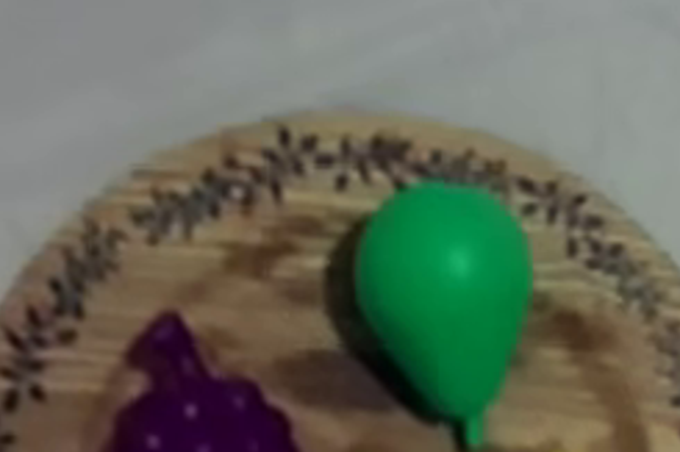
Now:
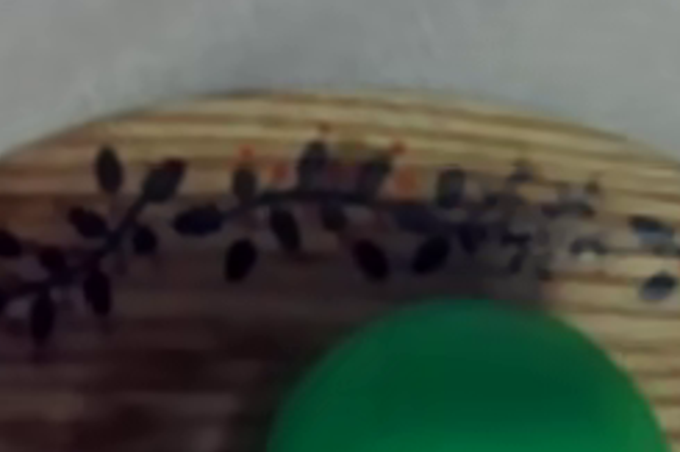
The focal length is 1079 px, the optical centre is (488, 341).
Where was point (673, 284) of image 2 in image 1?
[536, 208]
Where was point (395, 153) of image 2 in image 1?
[412, 141]
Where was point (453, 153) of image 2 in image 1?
[437, 144]
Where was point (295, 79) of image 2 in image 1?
[365, 111]
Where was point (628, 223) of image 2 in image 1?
[516, 180]
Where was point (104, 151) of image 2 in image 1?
[282, 127]
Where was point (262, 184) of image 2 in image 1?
[353, 148]
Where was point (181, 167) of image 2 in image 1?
[317, 138]
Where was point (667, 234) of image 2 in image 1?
[534, 186]
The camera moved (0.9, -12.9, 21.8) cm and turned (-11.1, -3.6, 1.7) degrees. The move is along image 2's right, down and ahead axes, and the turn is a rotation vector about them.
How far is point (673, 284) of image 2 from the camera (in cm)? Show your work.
Same point in image 1: (536, 208)
Lens distortion: small
With the camera's turn undone = (536, 208) rotated by (11.1, 3.6, -1.7) degrees = (601, -16)
Shift in y = -16 - 284 = -300 px
Pixels from centre = -16 - 341 = -357 px
Depth = (focal length * move down - pixels from centre * move ahead) / shift = (1079 * (-12.9) - (-357) * 21.8) / (-300) = (-13919.1 - (-7782.6)) / (-300) = -6136.5 / (-300) = 20.5 cm
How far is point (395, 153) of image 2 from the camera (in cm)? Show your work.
Same point in image 1: (412, 141)
Lens distortion: small
With the camera's turn undone = (412, 141) rotated by (11.1, 3.6, -1.7) degrees = (468, -84)
Shift in y = -84 - 153 = -237 px
Pixels from centre = -84 - 341 = -425 px
Depth = (focal length * move down - pixels from centre * move ahead) / shift = (1079 * (-12.9) - (-425) * 21.8) / (-237) = (-13919.1 - (-9265)) / (-237) = -4654.1 / (-237) = 19.6 cm
